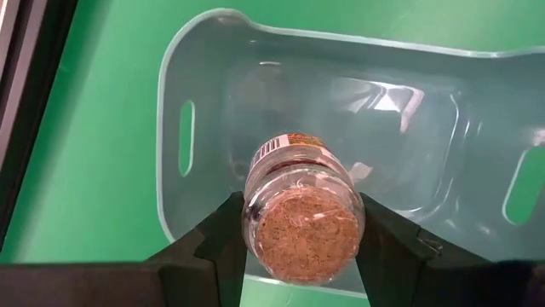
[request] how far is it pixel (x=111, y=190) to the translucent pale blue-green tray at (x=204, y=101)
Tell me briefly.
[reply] About 4.2 inches.
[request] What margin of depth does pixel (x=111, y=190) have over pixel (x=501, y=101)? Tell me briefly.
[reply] Approximately 1.4 inches.
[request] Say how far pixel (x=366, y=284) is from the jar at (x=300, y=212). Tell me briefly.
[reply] Roughly 1.3 inches.
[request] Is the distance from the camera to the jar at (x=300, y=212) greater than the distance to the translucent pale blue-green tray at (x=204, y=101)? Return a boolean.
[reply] false
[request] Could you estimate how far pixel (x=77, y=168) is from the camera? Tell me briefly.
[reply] Looks like 7.2 inches.
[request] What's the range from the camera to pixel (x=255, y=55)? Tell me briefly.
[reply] Estimated at 5.5 inches.
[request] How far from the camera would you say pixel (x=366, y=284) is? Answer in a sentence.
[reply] I'd say 3.4 inches.
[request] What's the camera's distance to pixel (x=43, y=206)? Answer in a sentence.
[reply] That's 7.6 inches.
